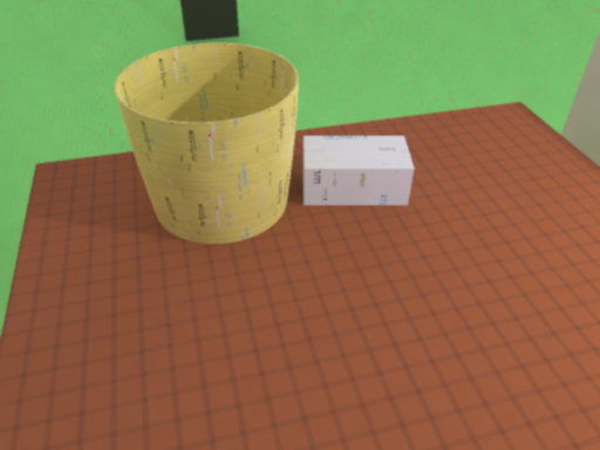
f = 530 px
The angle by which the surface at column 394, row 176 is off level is 90°.
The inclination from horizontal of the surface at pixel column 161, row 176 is 85°.
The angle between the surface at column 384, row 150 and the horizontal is 0°.
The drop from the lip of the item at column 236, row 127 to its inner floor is 18 centimetres.
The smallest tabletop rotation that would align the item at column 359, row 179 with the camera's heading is 89°.
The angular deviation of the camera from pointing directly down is 49°.
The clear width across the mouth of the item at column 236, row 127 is 21 centimetres.
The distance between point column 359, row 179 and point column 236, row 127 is 21 centimetres.
